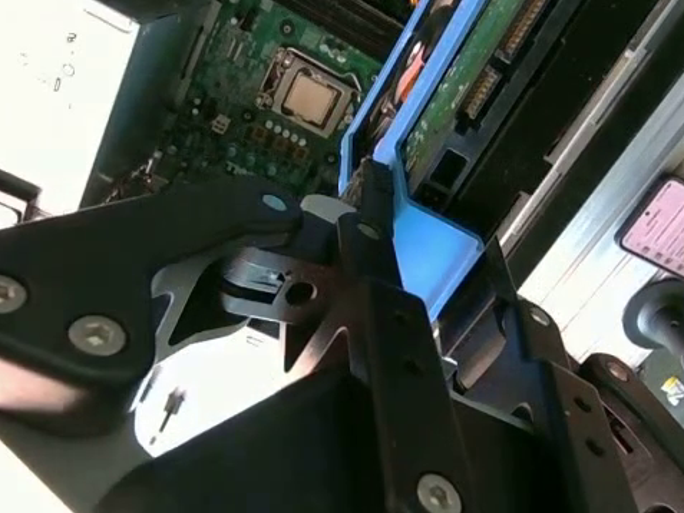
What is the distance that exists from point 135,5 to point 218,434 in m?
0.32

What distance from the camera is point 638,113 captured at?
291mm

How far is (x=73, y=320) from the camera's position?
70 millimetres

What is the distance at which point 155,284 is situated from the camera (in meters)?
0.08

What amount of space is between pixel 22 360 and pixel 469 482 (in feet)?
0.17

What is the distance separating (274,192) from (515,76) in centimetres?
5.9

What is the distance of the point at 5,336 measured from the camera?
0.07 m

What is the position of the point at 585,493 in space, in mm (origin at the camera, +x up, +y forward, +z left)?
(-31, 72, -32)

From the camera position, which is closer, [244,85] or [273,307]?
[273,307]

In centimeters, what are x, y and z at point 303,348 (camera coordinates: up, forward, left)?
(-1.7, 10.8, 0.7)

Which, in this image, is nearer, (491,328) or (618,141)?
(491,328)

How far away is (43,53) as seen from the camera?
0.31 m

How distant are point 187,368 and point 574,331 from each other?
0.40 metres

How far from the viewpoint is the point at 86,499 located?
0.206ft

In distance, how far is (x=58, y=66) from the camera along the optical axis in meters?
0.31

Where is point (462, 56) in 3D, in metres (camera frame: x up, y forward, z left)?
(0.051, 0.143, -0.031)

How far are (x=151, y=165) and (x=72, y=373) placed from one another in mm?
444

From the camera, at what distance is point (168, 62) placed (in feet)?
1.31

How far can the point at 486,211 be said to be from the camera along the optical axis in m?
0.14

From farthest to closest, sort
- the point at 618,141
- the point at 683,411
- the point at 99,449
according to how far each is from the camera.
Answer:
the point at 683,411 → the point at 618,141 → the point at 99,449

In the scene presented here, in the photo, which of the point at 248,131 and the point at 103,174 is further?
the point at 248,131

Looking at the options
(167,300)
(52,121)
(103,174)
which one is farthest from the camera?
(103,174)

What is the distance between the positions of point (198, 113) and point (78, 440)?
0.42 m
